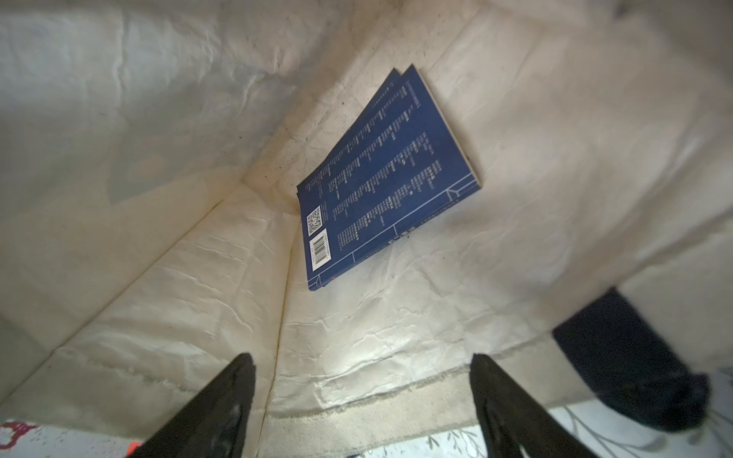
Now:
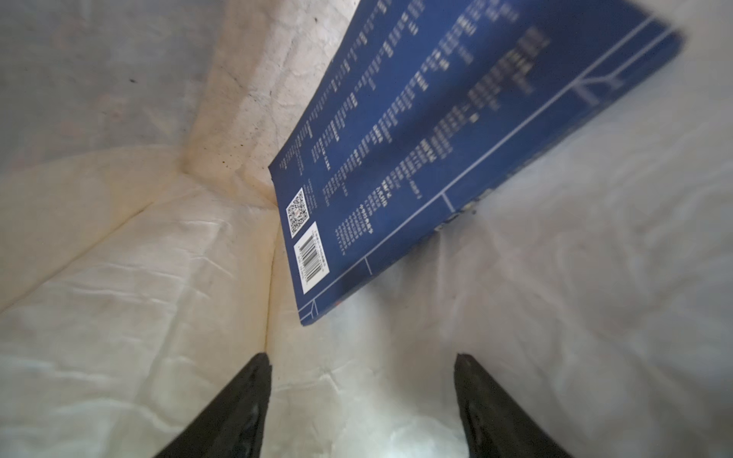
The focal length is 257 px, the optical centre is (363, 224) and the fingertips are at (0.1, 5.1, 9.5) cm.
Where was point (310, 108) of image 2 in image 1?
[331, 156]
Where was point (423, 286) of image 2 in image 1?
[380, 271]
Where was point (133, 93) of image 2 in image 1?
[238, 142]
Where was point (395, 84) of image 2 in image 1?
[380, 162]
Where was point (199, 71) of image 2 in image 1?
[272, 131]
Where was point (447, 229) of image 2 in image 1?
[396, 243]
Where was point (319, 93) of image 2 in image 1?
[338, 147]
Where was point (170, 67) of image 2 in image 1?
[259, 131]
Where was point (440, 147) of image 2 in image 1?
[395, 202]
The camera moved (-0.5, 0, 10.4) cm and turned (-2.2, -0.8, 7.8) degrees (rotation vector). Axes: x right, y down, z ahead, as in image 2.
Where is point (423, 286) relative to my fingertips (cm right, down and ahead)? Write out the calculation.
Same point in image 1: (380, 271)
Lens distortion: small
Corrected for the turn = (380, 271) rotated by (2.2, 0.8, -7.8) degrees = (389, 258)
Shift in x = 389 - 423 = -34 px
Pixels from centre = 389 - 363 = 26 px
Depth = (focal length · move right - pixels from centre · move ahead) / shift = (257 · (-0.5) - 26 · 10.4) / (-34) = (-128.5 - 270.4) / (-34) = -398.9 / (-34) = 11.7 cm
Right of the camera ≈ 2.7 cm
Down from the camera ≈ 2.6 cm
From the fingertips = (right, down, depth) - fingertips = (2.7, 2.6, 11.7) - (0.1, 5.1, 9.5) = (2.6, -2.5, 2.2) cm
Between the fingers? no
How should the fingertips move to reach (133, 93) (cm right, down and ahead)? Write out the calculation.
Same point in image 1: (238, 142)
Lens distortion: small
Corrected for the turn = (238, 142) rotated by (2.2, 0.8, -7.8) degrees = (230, 149)
Shift in x = 230 - 133 = 97 px
Pixels from centre = 230 - 363 = -133 px
Depth = (focal length · move right - pixels from centre · move ahead) / shift = (257 · (-0.5) - (-133) · 10.4) / 97 = (-128.5 - (-1383.2)) / 97 = 1254.7 / 97 = 12.9 cm
Right of the camera ≈ -11.6 cm
Down from the camera ≈ -6.2 cm
From the fingertips = (right, down, depth) - fingertips = (-11.6, -6.2, 12.9) - (0.1, 5.1, 9.5) = (-11.7, -11.3, 3.4) cm
Between the fingers? no
